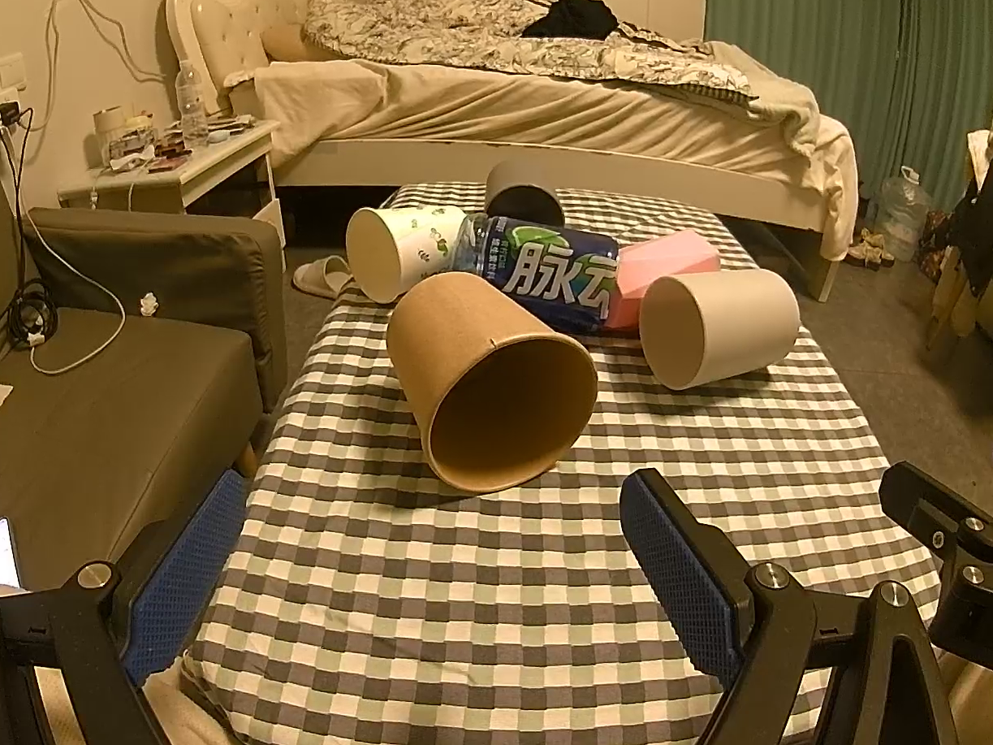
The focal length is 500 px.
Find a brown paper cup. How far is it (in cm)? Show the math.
Position in the image: (501, 392)
Endpoints: (388, 331), (568, 448)
Apparent span = √((568 − 388)² + (448 − 331)²) = 215 px
Real span ≈ 11.1 cm
Depth = focal length × real span / apparent span = 500 × 11.1 / 215 = 25.8 cm
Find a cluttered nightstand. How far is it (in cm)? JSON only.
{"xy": [208, 179], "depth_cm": 97.8}
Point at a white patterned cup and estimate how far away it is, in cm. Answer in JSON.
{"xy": [393, 245], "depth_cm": 33.7}
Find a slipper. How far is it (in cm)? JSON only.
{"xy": [321, 279], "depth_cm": 135.7}
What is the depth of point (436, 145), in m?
1.28
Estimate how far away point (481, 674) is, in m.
0.16
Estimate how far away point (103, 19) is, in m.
0.88
